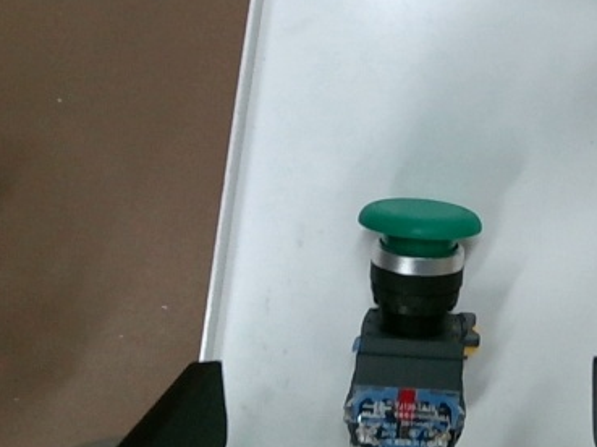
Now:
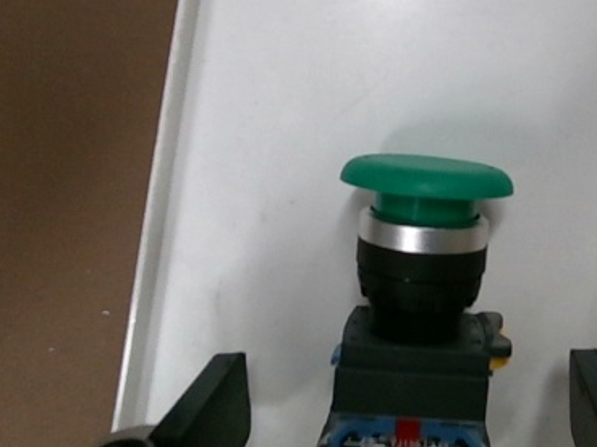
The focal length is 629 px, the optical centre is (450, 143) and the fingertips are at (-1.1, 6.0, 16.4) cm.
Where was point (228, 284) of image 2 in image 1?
[275, 292]
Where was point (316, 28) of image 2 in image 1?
[339, 102]
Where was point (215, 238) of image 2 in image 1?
[266, 259]
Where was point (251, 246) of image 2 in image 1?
[292, 265]
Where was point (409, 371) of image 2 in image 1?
[407, 356]
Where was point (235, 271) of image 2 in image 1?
[280, 282]
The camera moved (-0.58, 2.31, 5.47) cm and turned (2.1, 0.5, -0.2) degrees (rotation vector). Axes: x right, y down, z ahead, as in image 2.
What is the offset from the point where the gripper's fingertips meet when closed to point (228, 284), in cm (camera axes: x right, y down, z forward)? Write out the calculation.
Match in image 1: (275, 292)
Lens distortion: small
With the camera's turn undone = (275, 292) rotated by (-2.1, -0.5, 0.2) degrees = (267, 316)
Parallax in x = 267 - 228 = 39 px
Pixels from centre = 267 - 450 = -183 px
Depth = (focal length × move right - pixels from centre × move ahead) / parallax = (629 × (-0.58) - (-183) × 5.47) / 39 = (-364.82 - (-1001.01)) / 39 = 636.19 / 39 = 16.3 cm
Right of the camera = (x - centre x) × depth / focal length = (228 - 450) × 16.3 / 629 = -5.8 cm
Down from the camera = (y - centre y) × depth / focal length = (284 - 143) × 16.3 / 629 = 3.7 cm
Offset = (right, down, depth) - fingertips = (-5.8, 3.7, 16.3) - (-1.1, 6.0, 16.4) = (-4.7, -2.3, -0.1) cm
Is that point where the fingertips would close? no
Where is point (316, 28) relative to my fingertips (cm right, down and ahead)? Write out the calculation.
Match in image 1: (339, 102)
Lens distortion: small
With the camera's turn undone = (339, 102) rotated by (-2.1, -0.5, 0.2) degrees = (334, 125)
Parallax in y = 125 - 28 = 97 px
Pixels from centre = 125 - 143 = -18 px
Depth = (focal length × move down - pixels from centre × move ahead) / parallax = (629 × 2.31 - (-18) × 5.47) / 97 = (1452.99 - (-98.46)) / 97 = 1551.45 / 97 = 16.0 cm
Right of the camera = (x - centre x) × depth / focal length = (316 - 450) × 16.0 / 629 = -3.4 cm
Down from the camera = (y - centre y) × depth / focal length = (28 - 143) × 16.0 / 629 = -2.9 cm
Offset = (right, down, depth) - fingertips = (-3.4, -2.9, 16.0) - (-1.1, 6.0, 16.4) = (-2.3, -8.9, -0.4) cm
Is that point where the fingertips would close? no
